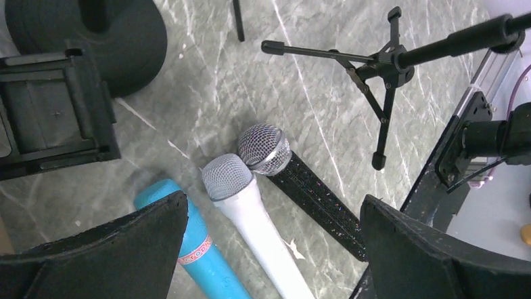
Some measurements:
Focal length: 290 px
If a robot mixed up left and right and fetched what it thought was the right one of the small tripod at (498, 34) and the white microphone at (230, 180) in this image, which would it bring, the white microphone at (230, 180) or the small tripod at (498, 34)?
The white microphone
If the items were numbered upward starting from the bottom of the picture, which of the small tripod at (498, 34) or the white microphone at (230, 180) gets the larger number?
The small tripod
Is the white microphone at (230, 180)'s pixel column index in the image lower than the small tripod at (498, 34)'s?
Yes
